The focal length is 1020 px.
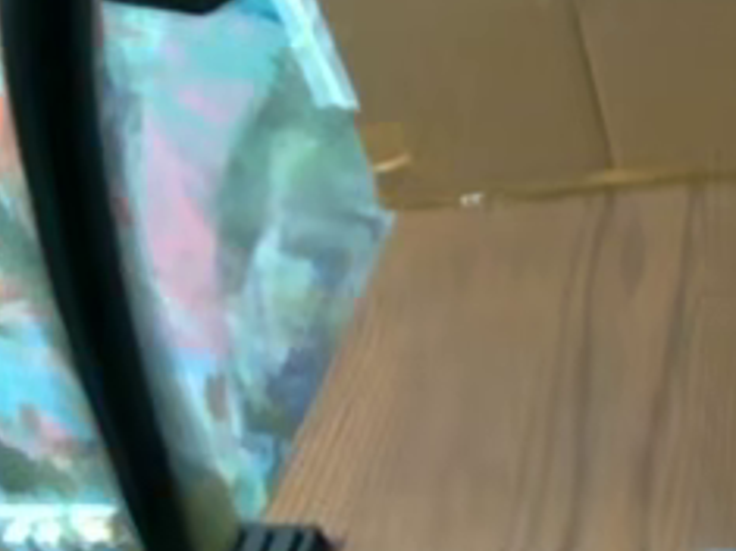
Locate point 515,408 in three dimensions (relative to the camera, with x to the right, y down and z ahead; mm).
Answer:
(101, 90, 681)

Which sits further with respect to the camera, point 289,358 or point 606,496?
point 289,358

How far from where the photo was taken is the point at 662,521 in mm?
564

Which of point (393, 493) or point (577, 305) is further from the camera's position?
point (577, 305)

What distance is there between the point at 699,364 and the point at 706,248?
0.398 feet

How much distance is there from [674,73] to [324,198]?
0.363m

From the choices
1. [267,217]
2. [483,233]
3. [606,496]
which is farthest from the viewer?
[267,217]

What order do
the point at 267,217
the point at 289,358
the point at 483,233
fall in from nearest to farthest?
the point at 483,233, the point at 267,217, the point at 289,358

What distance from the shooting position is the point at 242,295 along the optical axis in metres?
1.114

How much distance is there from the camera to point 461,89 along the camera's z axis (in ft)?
2.746

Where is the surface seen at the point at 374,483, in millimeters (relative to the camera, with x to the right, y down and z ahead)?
(6, 139, 680)

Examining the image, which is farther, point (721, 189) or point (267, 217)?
point (267, 217)

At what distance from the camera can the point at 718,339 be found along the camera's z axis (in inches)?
25.86

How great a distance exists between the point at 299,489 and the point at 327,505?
1.19 inches

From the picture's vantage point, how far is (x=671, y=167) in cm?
80.4

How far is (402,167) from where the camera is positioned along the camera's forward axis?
36.13 inches

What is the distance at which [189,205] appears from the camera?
1.055 meters

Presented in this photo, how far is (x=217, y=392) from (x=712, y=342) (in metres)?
0.711

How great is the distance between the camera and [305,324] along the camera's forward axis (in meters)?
1.102

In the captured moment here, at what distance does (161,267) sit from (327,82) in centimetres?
34.4

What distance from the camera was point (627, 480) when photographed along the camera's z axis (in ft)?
1.963

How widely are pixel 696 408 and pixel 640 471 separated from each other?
0.191 ft

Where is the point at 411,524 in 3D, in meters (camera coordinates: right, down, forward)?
(0.029, 0.157, 0.637)
